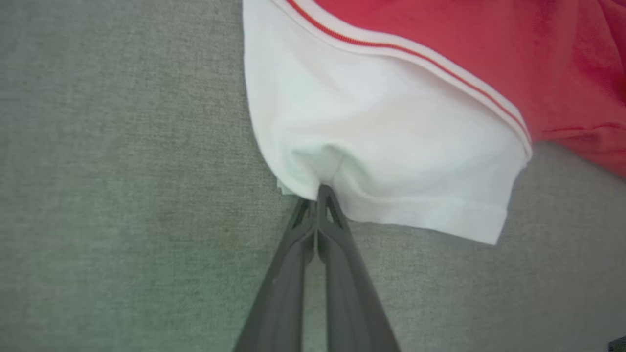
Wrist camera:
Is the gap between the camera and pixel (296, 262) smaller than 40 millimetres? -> No.
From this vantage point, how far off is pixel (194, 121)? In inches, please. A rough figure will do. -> 4 inches from the camera.
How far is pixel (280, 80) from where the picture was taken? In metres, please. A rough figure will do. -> It's 0.10 metres away.
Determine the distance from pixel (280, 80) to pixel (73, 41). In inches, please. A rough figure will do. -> Best guess: 4 inches.
